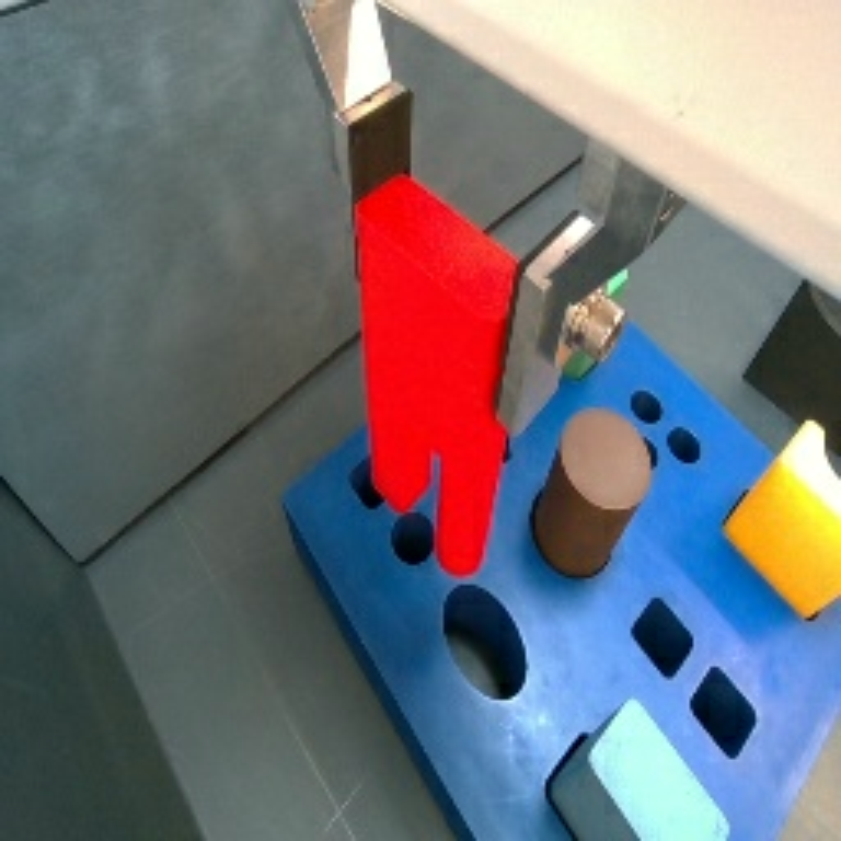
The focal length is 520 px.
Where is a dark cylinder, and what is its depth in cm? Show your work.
Position in the image: (599, 474)
Opposite edges: (549, 479), (633, 509)
Size in the image = sqrt((633 - 549)**2 + (509 - 479)**2) = 89 px
Real size ~ 3.7 cm
Distance from the camera = focal length * real size / size in the image = 520 * 3.7 / 89 = 21.6 cm
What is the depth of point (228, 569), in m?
0.30
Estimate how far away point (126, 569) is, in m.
0.30
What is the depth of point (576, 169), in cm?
49.4
